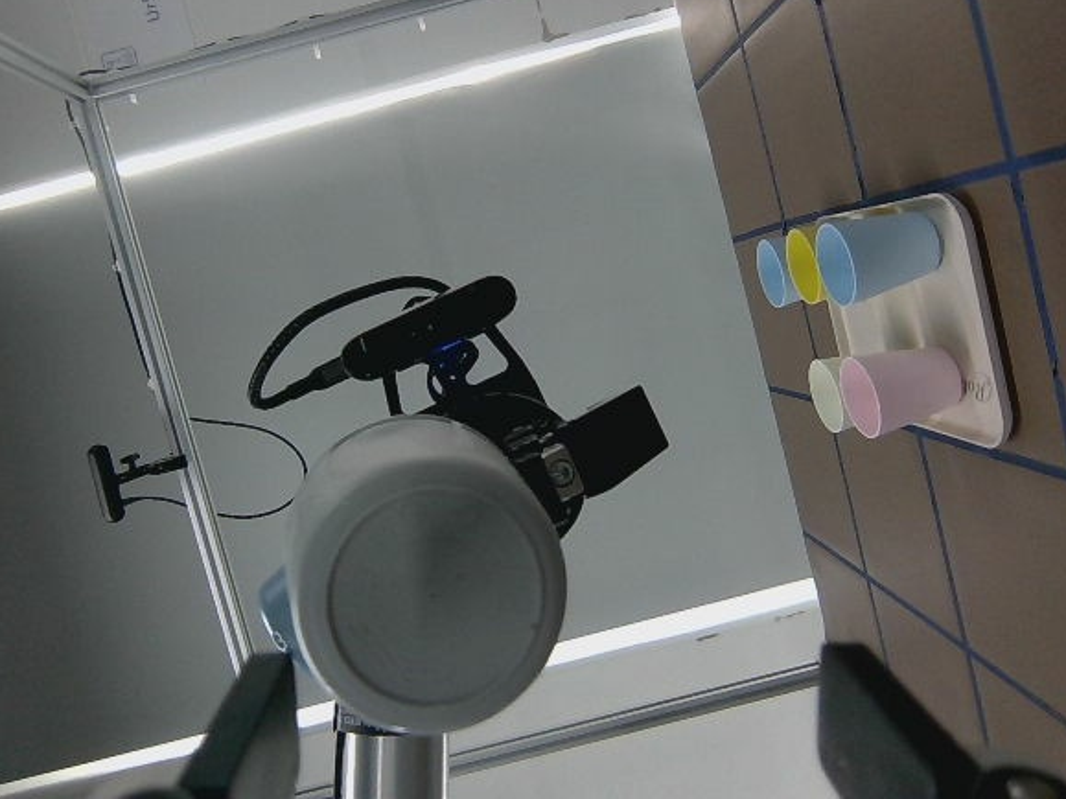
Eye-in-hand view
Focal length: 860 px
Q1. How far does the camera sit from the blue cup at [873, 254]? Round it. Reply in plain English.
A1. The estimated depth of the blue cup at [873, 254] from the camera is 73 cm.

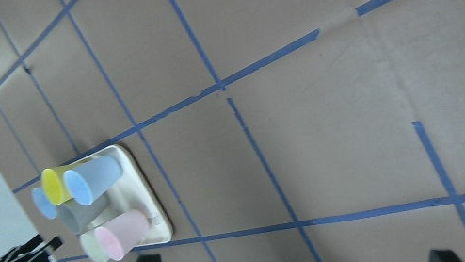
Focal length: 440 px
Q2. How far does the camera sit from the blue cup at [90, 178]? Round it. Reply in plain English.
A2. The estimated depth of the blue cup at [90, 178] from the camera is 82 cm.

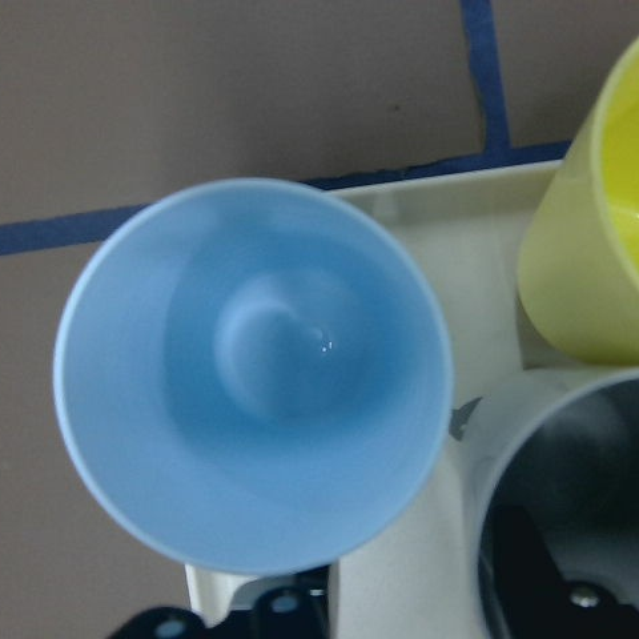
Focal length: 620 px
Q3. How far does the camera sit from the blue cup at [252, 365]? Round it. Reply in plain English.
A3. The estimated depth of the blue cup at [252, 365] from the camera is 20 cm.

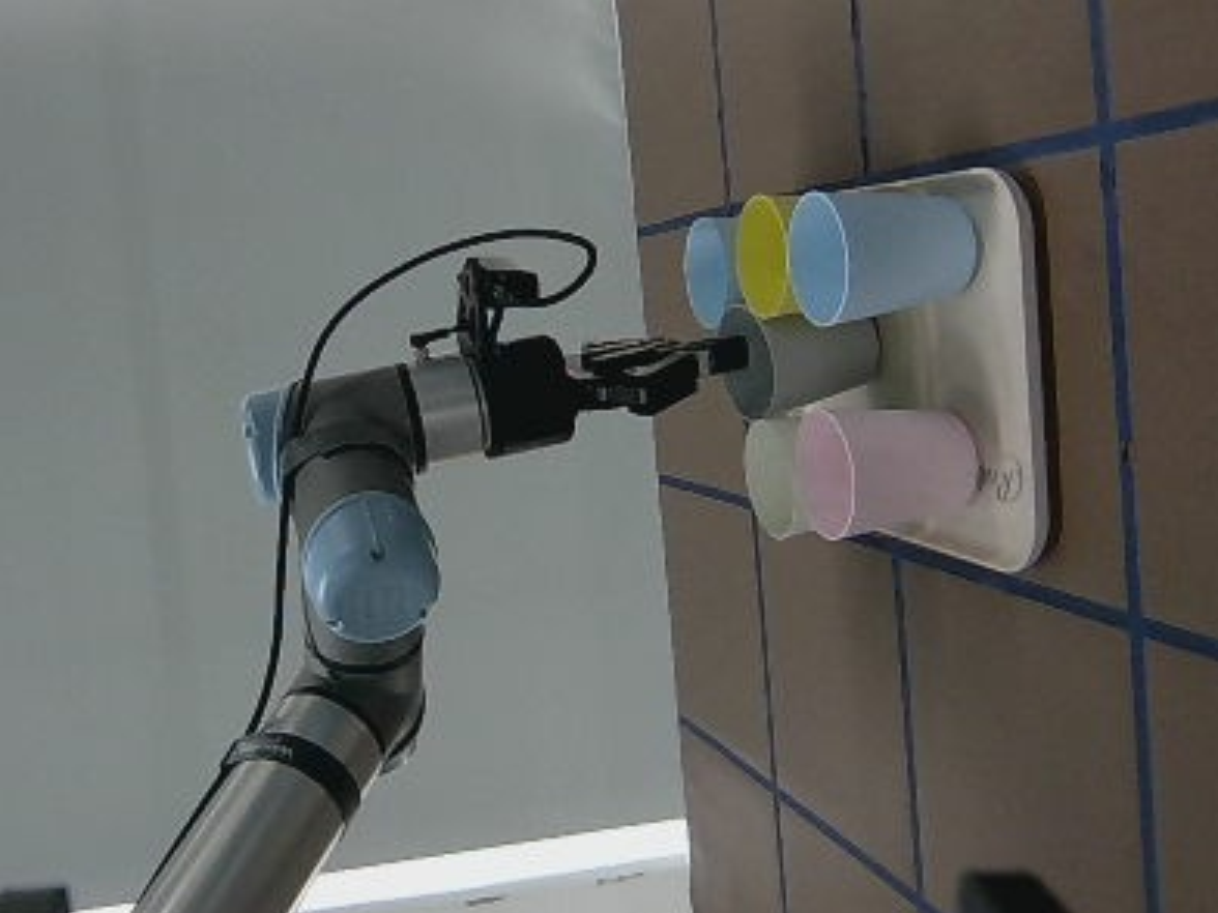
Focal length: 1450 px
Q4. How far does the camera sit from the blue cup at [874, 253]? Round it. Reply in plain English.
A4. The estimated depth of the blue cup at [874, 253] from the camera is 79 cm.

